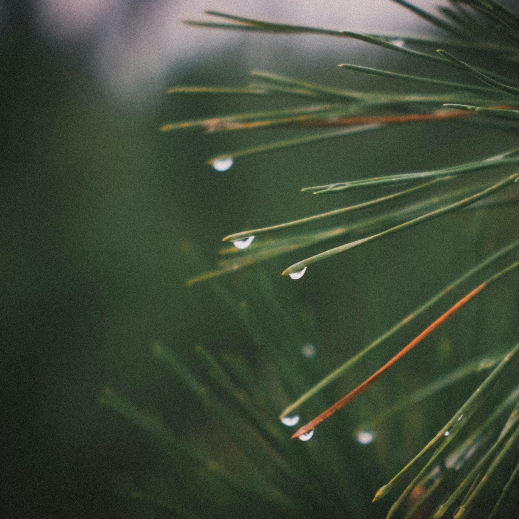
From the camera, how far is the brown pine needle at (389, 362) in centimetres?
7.1 cm

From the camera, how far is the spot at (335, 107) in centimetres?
9.2 cm

